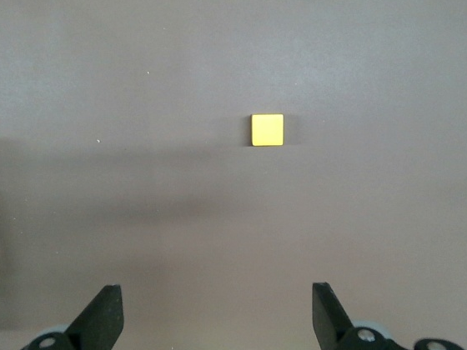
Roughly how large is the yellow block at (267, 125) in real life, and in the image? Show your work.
True size ~ 5.0 cm
Edges: (267, 114), (267, 145)
Size in the image = 145 - 114 = 31 px
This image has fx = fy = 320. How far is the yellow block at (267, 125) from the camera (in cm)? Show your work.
Distance from the camera = focal length * true size / size in the image = 320 * 5.0 / 31 = 51.6 cm
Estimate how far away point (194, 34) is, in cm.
54.1
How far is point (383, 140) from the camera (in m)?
0.57
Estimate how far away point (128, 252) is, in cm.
62.0
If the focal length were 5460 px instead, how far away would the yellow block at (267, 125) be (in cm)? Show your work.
Distance from the camera = focal length * true size / size in the image = 5460 * 5.0 / 31 = 880.6 cm
